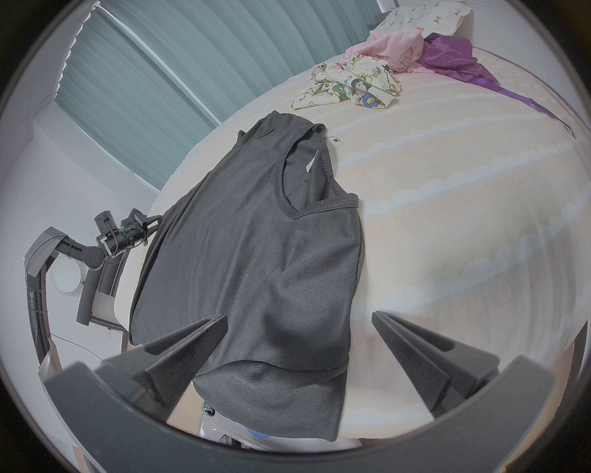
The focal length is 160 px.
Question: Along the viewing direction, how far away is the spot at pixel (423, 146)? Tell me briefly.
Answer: It's 127 millimeters away.

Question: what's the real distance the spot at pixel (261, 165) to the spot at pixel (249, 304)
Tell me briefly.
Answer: They're about 213 millimeters apart.

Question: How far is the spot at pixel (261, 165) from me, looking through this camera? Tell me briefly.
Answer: That's 249 millimeters.

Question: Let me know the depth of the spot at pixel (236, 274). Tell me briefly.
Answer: Looks like 164 millimeters.

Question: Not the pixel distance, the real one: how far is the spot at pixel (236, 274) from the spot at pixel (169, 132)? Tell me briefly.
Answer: 2144 millimeters

